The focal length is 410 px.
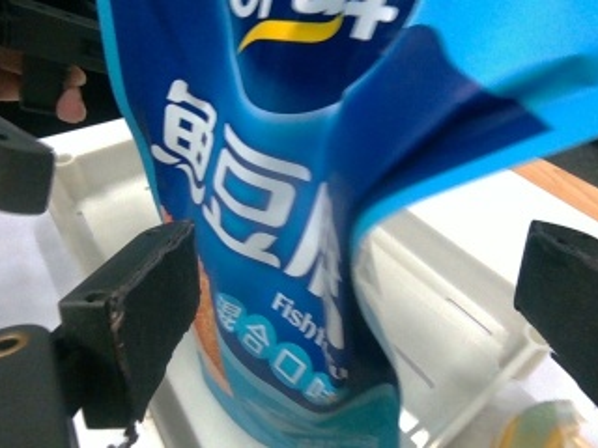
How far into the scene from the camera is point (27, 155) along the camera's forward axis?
105 mm

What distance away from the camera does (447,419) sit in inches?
8.33

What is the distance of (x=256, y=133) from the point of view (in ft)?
0.373

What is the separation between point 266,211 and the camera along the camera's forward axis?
121 millimetres

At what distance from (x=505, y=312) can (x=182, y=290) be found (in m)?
0.226

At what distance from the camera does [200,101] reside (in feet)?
0.418

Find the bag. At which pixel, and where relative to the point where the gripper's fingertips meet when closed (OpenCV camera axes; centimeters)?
(279, 245), offset (-2.0, 0.0, 1.1)

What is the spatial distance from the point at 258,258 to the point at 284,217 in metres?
0.019

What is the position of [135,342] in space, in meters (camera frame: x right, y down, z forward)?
(-0.026, 0.019, 0.065)

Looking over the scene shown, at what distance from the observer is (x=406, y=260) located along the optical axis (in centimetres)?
29.4

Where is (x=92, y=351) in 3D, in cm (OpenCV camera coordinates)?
(-3.1, 1.9, 6.1)

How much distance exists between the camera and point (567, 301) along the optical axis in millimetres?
79

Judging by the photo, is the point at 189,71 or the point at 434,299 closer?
the point at 189,71

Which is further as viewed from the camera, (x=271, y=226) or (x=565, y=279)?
(x=271, y=226)

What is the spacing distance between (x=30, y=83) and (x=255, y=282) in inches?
5.69

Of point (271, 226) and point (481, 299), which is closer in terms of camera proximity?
point (271, 226)

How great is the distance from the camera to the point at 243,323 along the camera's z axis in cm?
14.0

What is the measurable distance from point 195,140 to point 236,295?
54 mm
